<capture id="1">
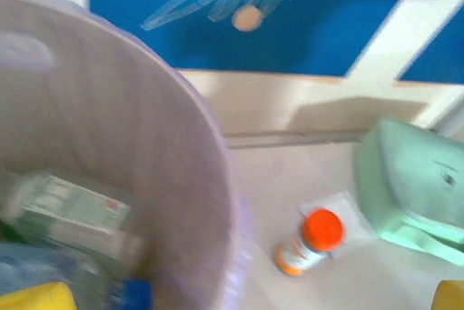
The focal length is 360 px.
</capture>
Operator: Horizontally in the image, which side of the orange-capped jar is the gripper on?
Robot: left
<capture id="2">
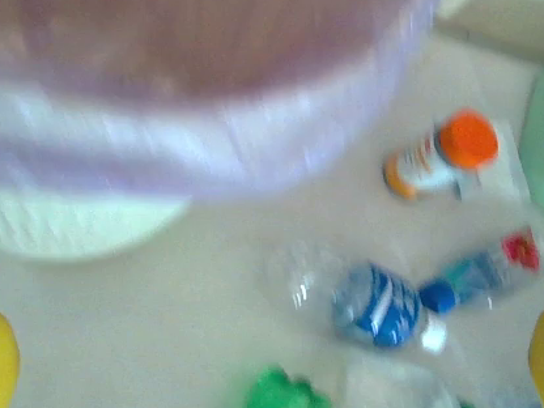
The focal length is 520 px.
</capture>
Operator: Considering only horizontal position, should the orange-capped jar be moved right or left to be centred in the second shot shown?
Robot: left
